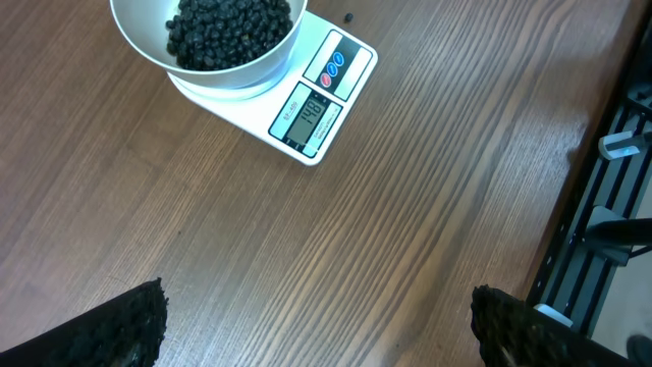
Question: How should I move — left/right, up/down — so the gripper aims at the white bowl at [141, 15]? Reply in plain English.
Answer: Approximately 16.9 centimetres left and 7.9 centimetres up.

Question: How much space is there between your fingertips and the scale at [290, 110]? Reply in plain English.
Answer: Around 27.7 centimetres to the scale at [290, 110].

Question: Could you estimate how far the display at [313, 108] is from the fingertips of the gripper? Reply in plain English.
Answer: Close to 28.2 centimetres.

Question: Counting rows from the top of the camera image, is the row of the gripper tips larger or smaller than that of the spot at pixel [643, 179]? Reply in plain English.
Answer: The row number is larger for the gripper tips.

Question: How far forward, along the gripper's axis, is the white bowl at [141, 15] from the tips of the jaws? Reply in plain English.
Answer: Looks like 26.2 centimetres.

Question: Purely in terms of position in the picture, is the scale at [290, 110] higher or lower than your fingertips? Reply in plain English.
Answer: The scale at [290, 110] is higher in the picture.

